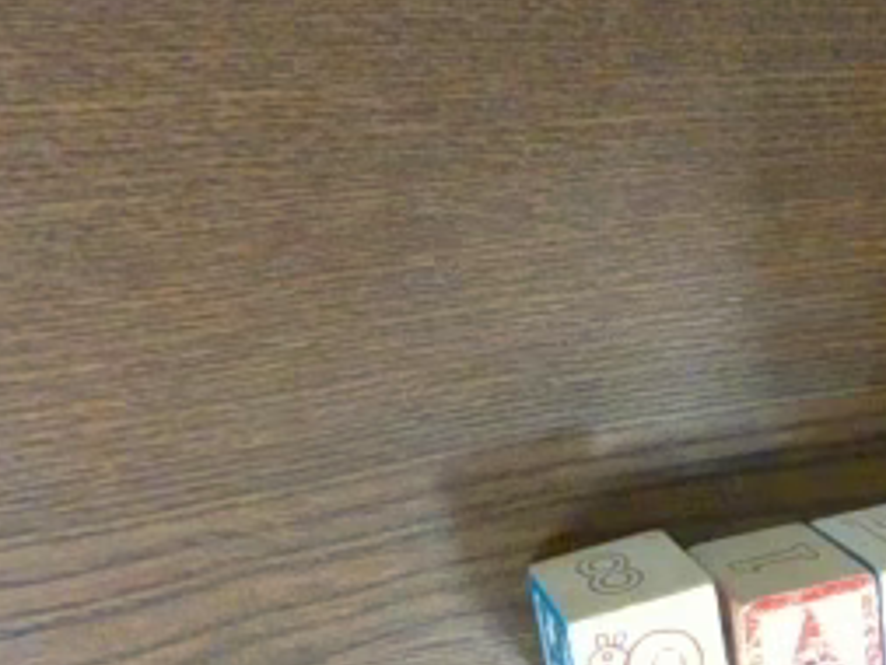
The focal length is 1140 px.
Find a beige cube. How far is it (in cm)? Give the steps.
Position in the image: (793, 582)
Edges: (733, 643), (878, 593)
Size in pixels = sqrt((878 - 733)**2 + (643 - 593)**2) = 153 px
Physical size ~ 3.2 cm
Distance from the camera = focal length * physical size / size in pixels = 1140 * 3.2 / 153 = 23.8 cm
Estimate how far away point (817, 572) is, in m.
0.233
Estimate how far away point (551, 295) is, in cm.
23.8
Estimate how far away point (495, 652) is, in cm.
24.4
